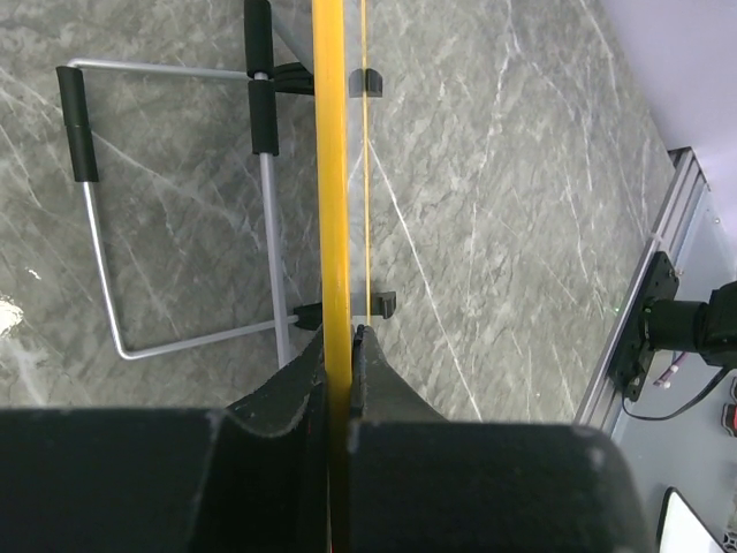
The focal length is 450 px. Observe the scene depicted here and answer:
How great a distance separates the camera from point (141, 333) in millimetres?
249

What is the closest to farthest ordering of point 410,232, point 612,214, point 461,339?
1. point 410,232
2. point 461,339
3. point 612,214

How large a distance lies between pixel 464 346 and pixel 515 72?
26.9 centimetres

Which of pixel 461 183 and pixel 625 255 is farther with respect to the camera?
pixel 625 255

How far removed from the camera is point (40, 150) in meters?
0.223

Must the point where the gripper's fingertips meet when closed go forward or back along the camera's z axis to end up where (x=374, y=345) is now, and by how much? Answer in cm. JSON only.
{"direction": "back", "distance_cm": 2.6}

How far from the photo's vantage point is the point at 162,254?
0.255 meters

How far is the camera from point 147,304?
0.823 ft

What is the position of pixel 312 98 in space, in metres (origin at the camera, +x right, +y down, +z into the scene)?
(-0.037, -0.124, 0.309)

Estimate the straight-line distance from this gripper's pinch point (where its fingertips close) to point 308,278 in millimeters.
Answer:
163

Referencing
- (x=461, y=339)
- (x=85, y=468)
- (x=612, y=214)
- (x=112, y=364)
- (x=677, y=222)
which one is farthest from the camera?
(x=677, y=222)

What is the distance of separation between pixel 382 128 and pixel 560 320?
28.3cm

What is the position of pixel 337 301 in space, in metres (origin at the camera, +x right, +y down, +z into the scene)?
(-0.007, 0.005, 0.103)

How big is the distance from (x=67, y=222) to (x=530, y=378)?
40.4cm

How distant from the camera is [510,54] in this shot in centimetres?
43.1

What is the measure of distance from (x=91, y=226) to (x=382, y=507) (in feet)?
0.833

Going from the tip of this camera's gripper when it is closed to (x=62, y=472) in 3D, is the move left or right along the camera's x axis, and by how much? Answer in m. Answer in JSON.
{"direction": "left", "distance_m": 0.016}

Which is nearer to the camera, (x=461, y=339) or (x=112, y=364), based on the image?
(x=112, y=364)

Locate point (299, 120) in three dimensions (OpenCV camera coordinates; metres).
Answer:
(-0.045, -0.107, 0.304)

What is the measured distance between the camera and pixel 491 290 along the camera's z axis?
41.3 centimetres

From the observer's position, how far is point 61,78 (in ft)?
0.733

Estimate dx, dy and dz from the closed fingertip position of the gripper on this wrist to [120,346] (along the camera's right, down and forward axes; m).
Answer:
(-0.127, 0.018, 0.092)

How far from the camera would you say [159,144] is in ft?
0.834

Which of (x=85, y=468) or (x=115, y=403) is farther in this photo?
(x=115, y=403)

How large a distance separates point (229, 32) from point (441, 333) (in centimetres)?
26.7

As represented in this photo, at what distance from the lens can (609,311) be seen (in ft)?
1.758

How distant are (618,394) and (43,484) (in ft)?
2.053
